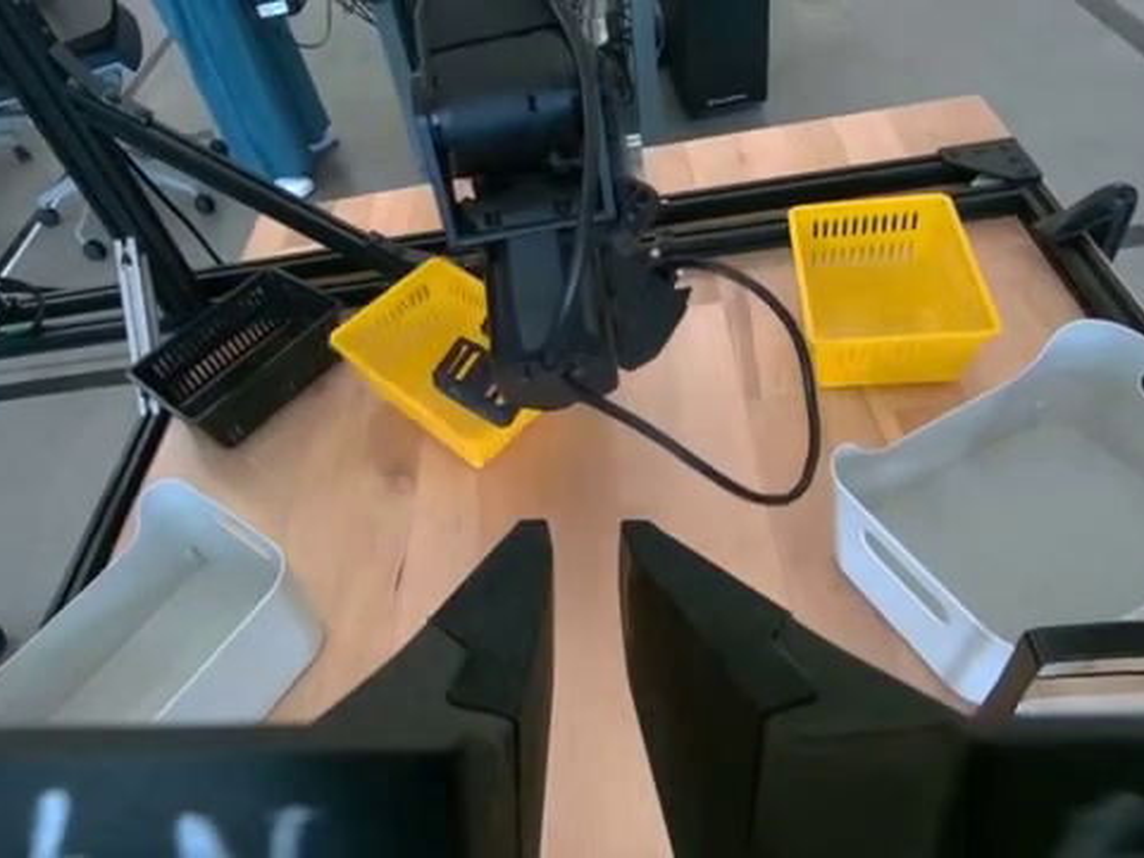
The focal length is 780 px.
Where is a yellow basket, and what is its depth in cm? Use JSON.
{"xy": [899, 313], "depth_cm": 57.8}
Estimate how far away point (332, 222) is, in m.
0.660
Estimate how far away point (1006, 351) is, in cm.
53.6
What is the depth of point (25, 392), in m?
2.155
